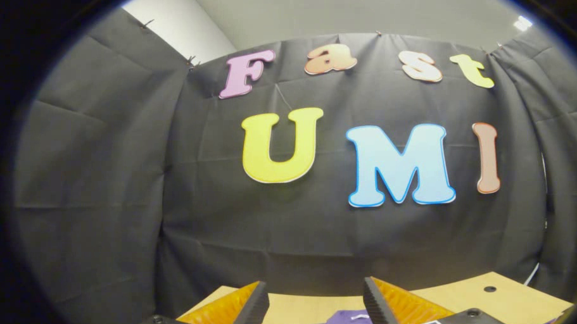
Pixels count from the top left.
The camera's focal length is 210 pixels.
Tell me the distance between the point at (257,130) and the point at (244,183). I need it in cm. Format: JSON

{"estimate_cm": 27.0}

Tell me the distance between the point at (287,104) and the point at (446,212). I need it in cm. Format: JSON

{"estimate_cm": 82.8}

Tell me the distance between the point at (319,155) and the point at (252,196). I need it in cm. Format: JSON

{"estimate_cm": 31.8}

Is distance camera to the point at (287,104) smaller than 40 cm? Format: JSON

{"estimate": false}

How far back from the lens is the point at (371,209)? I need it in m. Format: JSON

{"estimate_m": 0.619}

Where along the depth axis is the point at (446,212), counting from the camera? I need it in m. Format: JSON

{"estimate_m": 0.517}

